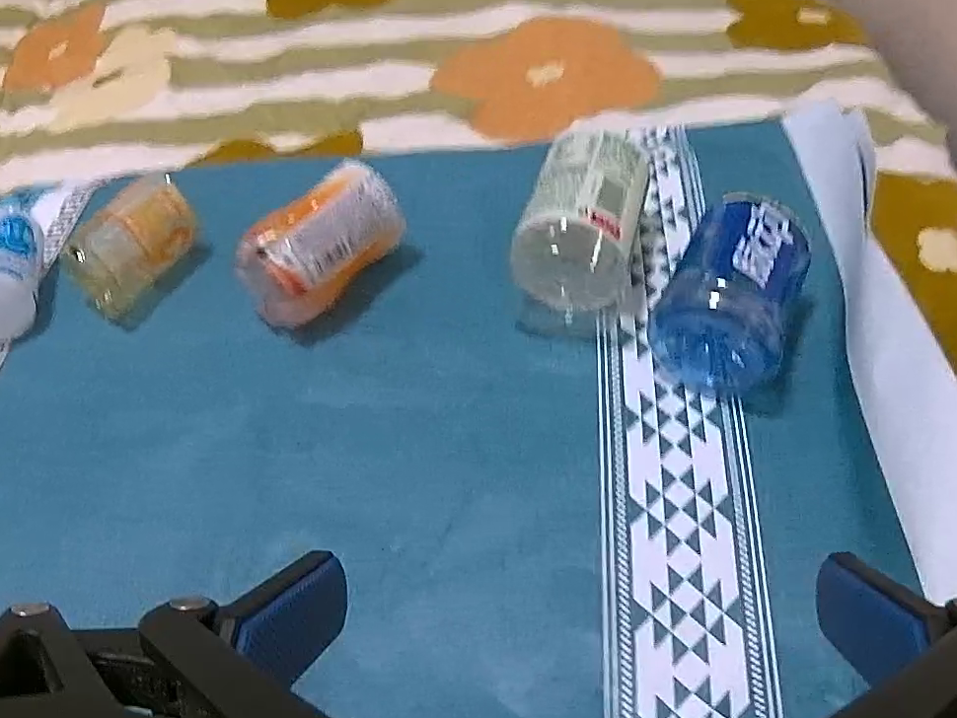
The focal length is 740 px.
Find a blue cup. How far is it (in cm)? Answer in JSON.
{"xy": [735, 292], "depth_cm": 32.2}
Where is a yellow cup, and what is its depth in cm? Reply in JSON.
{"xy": [133, 248], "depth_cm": 37.6}
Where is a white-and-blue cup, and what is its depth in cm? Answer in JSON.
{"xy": [5, 267], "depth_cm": 36.0}
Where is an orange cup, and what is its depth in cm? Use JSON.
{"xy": [321, 243], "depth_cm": 35.9}
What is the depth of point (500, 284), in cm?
40.9
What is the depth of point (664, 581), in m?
0.307
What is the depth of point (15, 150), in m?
0.858
